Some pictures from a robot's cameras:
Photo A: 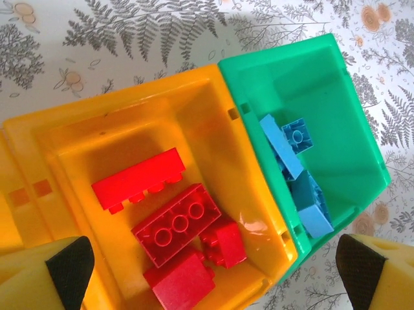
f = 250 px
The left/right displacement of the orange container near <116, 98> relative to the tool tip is 0.051 m left.
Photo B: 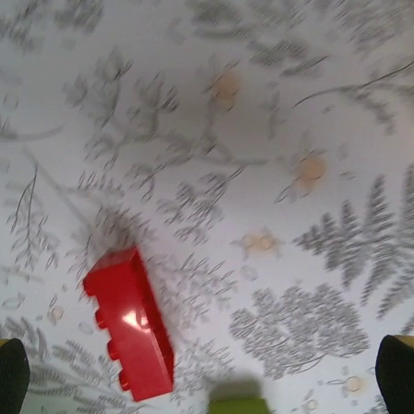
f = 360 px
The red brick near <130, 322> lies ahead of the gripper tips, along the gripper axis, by 0.050 m.
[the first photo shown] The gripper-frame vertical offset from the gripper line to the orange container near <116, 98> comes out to 0.041 m up.
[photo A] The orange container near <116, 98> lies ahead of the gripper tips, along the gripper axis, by 0.062 m.
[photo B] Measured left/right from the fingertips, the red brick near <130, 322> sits 0.030 m left.
